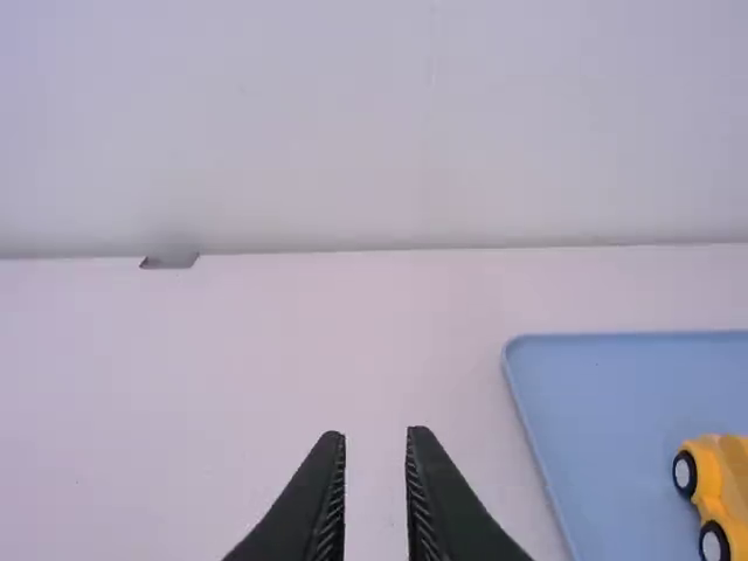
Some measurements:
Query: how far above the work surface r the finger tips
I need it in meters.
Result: about 0.204 m
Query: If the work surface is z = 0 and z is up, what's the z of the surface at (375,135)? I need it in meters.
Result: about 0.140 m
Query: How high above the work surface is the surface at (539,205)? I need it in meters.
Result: about 0.050 m
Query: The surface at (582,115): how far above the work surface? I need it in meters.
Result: about 0.161 m
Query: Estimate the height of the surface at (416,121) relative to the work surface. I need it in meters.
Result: about 0.156 m
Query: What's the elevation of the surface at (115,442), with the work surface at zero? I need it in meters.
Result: about 0.000 m
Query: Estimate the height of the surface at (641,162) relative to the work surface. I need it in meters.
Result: about 0.105 m
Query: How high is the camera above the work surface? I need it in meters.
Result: about 0.285 m
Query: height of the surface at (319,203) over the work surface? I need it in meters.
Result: about 0.058 m
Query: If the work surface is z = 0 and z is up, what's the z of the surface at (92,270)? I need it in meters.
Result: about 0.000 m
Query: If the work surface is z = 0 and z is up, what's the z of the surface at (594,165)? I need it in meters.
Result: about 0.102 m
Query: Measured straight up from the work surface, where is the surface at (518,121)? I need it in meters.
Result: about 0.155 m
